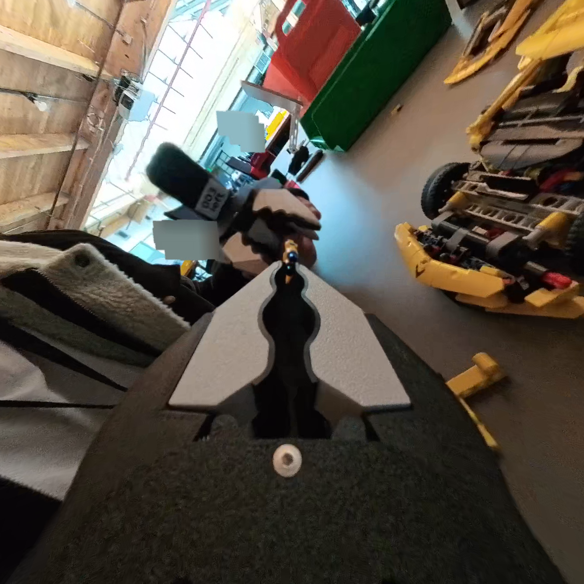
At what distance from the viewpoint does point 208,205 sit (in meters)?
0.271

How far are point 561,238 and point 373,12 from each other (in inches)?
60.18

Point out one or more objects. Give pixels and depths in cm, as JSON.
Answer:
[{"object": "car", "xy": [512, 220], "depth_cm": 13.7}]

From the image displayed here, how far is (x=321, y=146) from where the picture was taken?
582 mm

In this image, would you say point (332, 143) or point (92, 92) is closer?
point (332, 143)

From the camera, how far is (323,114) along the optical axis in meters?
0.475

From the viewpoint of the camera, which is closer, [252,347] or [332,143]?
[252,347]

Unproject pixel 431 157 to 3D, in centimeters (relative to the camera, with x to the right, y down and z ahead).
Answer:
(15.5, -15.0, 27.2)

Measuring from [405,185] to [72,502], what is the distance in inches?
13.17

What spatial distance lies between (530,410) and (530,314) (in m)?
0.043

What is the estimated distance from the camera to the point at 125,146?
4.666 metres

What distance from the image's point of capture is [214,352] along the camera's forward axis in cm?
7.9

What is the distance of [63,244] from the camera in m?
0.322

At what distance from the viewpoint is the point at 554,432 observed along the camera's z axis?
100mm

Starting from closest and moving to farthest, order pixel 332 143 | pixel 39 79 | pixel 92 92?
pixel 332 143
pixel 39 79
pixel 92 92

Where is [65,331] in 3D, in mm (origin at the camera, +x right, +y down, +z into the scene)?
(-242, 42, 262)

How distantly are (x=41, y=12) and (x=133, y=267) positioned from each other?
15.219 ft

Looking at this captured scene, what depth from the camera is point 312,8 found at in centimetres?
82.3
